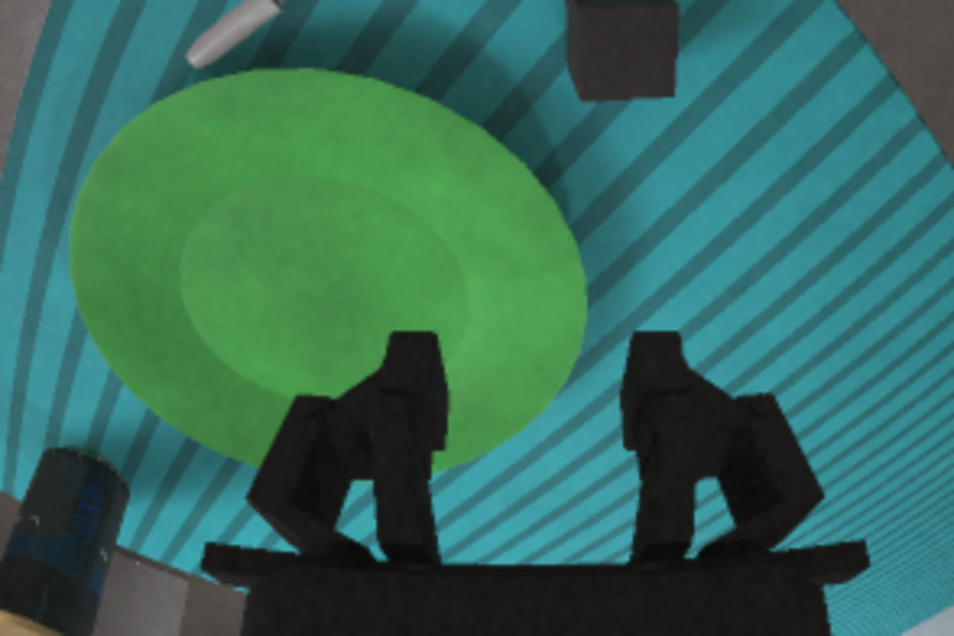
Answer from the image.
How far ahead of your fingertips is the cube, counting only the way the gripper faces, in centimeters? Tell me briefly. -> Roughly 9.5 centimeters.
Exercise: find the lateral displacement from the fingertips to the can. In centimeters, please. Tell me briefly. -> About 26.2 centimeters to the left.
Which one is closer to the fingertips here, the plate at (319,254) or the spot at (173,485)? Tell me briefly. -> My pick is the plate.
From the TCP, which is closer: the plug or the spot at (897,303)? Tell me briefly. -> The plug sits closer.
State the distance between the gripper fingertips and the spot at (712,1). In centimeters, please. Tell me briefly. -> Estimated at 14.5 centimeters.
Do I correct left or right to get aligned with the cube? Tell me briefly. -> The answer is right.
